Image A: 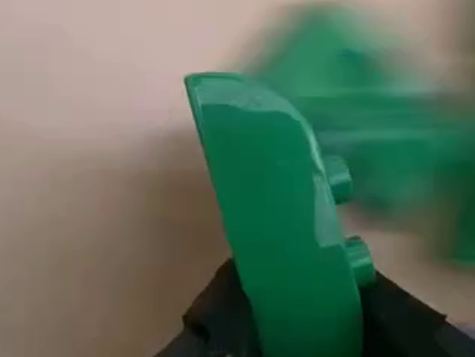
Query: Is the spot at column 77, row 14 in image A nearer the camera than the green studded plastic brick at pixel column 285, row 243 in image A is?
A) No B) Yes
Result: A
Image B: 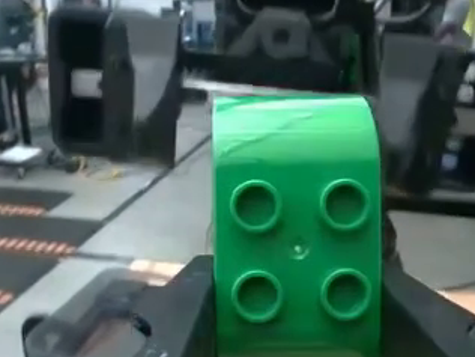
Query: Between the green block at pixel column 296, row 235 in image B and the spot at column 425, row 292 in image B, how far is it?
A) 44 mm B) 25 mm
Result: B
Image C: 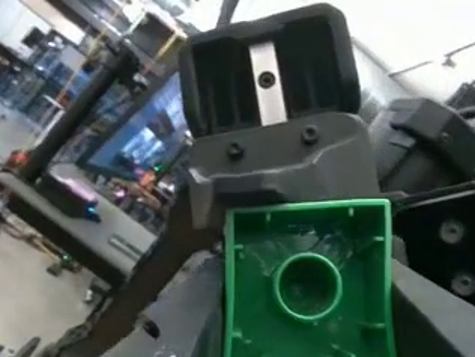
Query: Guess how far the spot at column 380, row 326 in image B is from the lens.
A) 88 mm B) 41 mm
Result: A
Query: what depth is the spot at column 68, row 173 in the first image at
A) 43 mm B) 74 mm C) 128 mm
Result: C
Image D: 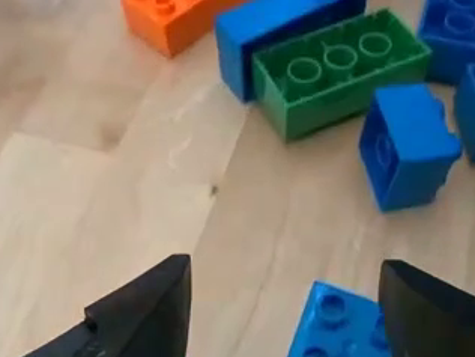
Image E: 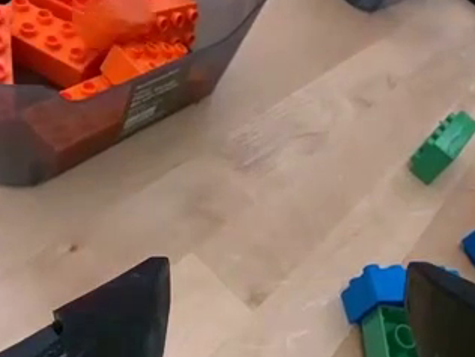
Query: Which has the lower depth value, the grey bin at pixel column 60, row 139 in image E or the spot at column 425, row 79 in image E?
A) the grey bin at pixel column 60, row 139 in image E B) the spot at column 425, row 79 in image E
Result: A
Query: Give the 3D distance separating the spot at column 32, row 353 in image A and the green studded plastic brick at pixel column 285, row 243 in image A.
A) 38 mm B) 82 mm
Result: B
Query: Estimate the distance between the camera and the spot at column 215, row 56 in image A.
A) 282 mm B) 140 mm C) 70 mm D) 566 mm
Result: B
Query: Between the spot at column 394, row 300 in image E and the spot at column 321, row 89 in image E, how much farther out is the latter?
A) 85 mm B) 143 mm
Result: B
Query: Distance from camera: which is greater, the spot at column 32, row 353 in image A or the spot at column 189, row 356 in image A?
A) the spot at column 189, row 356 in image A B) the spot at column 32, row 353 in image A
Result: B
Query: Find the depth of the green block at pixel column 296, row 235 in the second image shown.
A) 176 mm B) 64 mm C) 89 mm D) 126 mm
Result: C
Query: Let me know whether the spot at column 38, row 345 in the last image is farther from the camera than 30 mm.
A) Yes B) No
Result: A
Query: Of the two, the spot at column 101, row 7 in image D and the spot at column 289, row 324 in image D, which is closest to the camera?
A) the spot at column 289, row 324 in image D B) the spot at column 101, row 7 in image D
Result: A
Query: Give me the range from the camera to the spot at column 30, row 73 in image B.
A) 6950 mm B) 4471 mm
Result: B
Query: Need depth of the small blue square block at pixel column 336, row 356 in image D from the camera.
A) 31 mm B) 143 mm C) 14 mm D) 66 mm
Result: B
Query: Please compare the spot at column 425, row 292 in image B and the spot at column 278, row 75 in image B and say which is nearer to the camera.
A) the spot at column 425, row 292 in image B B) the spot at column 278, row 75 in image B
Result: A
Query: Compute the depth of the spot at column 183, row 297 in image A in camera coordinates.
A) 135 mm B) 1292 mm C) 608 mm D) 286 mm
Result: A
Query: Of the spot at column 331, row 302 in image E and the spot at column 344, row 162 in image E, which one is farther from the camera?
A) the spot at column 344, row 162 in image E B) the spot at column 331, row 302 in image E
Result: A
